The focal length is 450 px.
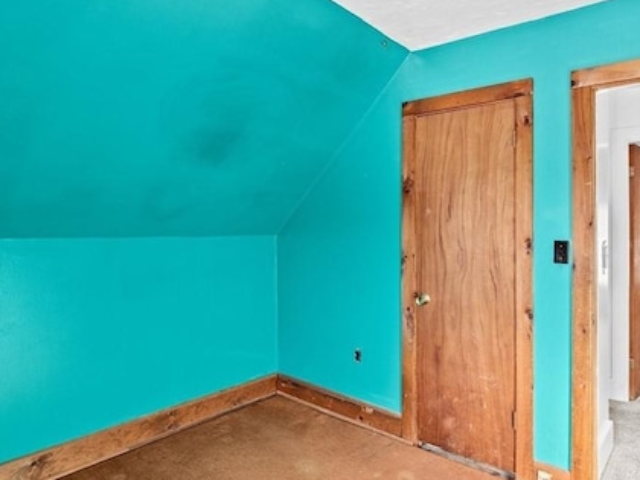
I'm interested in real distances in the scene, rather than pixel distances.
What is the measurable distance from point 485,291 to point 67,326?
90.3 inches

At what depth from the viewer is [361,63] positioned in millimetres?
2519

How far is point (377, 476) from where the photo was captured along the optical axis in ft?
7.91

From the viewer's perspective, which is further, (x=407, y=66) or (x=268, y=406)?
(x=268, y=406)

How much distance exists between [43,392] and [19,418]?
0.15 metres

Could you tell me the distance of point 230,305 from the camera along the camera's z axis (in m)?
3.39

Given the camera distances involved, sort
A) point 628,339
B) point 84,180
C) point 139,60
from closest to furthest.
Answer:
point 139,60
point 84,180
point 628,339

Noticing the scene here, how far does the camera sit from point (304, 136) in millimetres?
2822

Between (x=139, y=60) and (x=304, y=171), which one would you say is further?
(x=304, y=171)

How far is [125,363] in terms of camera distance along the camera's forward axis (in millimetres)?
2883

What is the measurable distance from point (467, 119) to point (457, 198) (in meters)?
0.44

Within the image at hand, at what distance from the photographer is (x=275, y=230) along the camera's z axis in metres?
3.62

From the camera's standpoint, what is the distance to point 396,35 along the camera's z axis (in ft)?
8.00

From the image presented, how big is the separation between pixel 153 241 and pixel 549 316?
2.38 m

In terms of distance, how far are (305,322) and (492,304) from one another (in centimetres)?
151

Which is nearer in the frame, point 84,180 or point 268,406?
point 84,180

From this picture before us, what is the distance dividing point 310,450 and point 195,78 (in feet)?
6.99

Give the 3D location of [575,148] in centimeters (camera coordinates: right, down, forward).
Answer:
(122, -44, 203)

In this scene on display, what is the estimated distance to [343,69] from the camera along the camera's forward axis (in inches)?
97.9

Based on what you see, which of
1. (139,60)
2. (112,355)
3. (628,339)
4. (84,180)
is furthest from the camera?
(628,339)

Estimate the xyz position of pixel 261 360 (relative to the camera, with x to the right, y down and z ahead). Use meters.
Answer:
(-0.44, 0.93, 3.58)

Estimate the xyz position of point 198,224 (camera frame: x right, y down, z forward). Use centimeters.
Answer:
(-79, -11, 308)

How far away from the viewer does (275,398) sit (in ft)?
11.7
